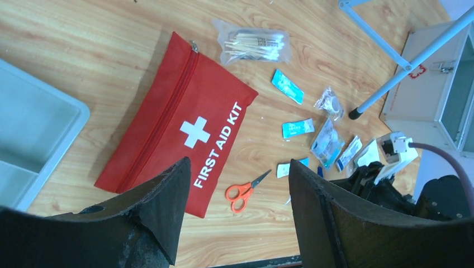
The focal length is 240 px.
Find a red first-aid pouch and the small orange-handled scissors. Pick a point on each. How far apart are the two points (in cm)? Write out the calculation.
Red first-aid pouch: pixel (186, 122), depth ~ 26.8 cm
Small orange-handled scissors: pixel (246, 189), depth ~ 37.6 cm
Offset across the image ~ 11.9 cm
Depth offset = 37.6 - 26.8 = 10.8 cm
Distance = sqrt(offset across the image**2 + depth offset**2) = sqrt(11.9**2 + 10.8**2) = 16.1 cm
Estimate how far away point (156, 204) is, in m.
0.087
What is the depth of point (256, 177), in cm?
38.6
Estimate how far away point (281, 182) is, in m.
0.418
